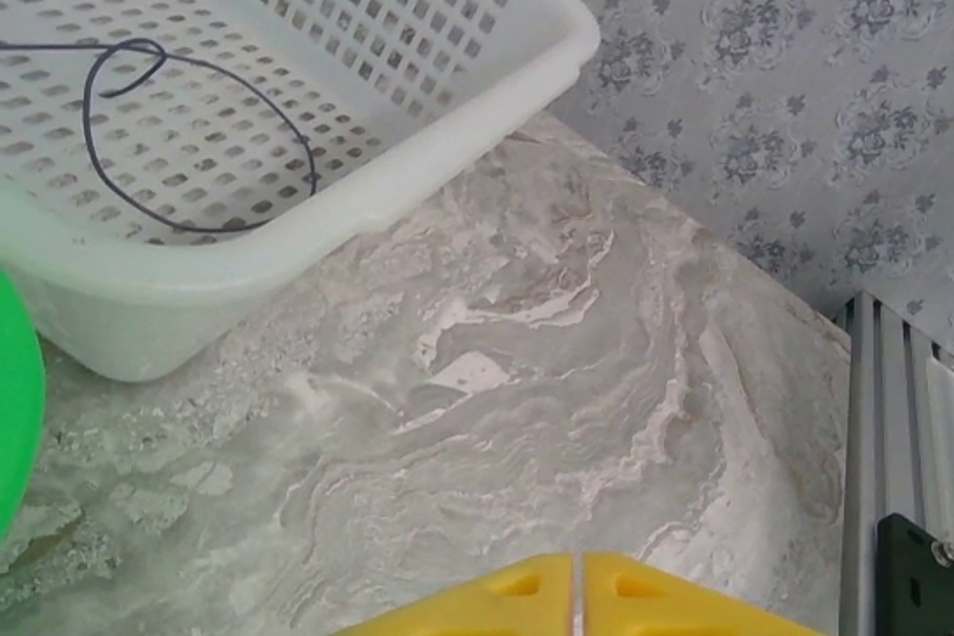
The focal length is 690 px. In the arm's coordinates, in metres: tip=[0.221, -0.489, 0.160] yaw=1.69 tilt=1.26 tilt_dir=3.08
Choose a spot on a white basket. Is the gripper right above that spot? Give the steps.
White basket: pixel (262, 289)
Where the gripper would land: below the picture
Offset right in the picture ≈ -0.055 m
Offset up in the picture ≈ 0.069 m
Picture right, in the arm's axes = (cos(yaw), sin(yaw)) = (cos(1.69), sin(1.69)) = (-0.119, 0.993)
Picture up, in the arm's axes = (-sin(yaw), cos(yaw)) = (-0.993, -0.119)
Move = offset right × picture right + offset up × picture up = -0.055 × (-0.119, 0.993) + 0.069 × (-0.993, -0.119) = (-0.062, -0.063) m
Goal = tip + move = (0.221, -0.489) + (-0.062, -0.063) = (0.159, -0.552) m
Length of the move = √((-0.062)² + (-0.063)²) = 0.088 m
Lined up (within 0.02 m)? 0.088 ≥ 0.02, so no
